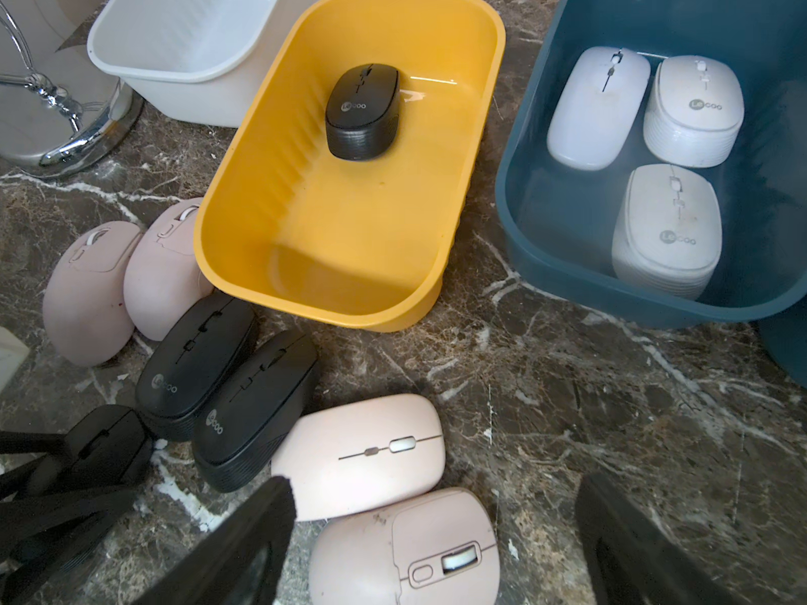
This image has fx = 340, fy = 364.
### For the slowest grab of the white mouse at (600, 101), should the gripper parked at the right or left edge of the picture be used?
Left.

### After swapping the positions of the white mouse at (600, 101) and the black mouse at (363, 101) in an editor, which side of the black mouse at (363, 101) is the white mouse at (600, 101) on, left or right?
Left.

